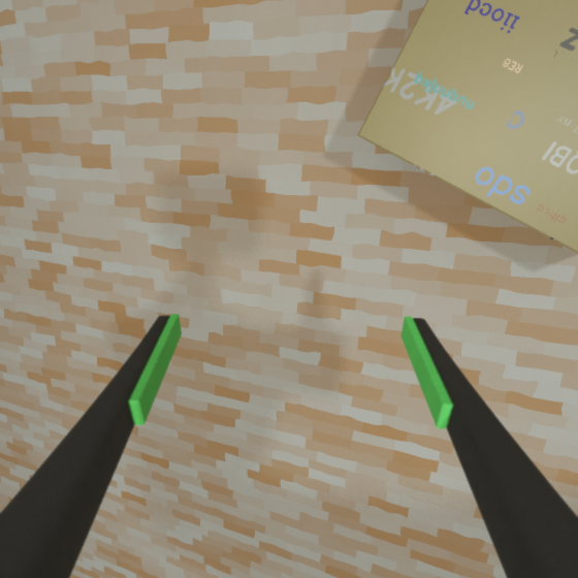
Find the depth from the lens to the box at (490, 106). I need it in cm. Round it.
Estimated at 17 centimetres.

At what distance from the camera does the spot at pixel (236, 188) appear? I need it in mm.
308 millimetres or so.

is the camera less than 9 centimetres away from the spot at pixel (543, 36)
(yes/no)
no

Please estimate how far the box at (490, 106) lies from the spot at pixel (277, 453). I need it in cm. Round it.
About 31 centimetres apart.

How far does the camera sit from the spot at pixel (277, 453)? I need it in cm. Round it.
Approximately 36 centimetres.

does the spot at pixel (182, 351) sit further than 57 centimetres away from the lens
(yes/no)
no

